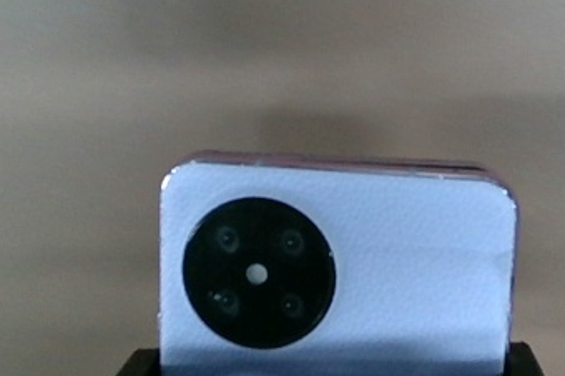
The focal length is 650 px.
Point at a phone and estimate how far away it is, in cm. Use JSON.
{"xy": [334, 293], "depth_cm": 12.8}
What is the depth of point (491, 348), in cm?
12.9
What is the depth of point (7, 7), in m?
0.221
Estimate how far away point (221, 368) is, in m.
0.129
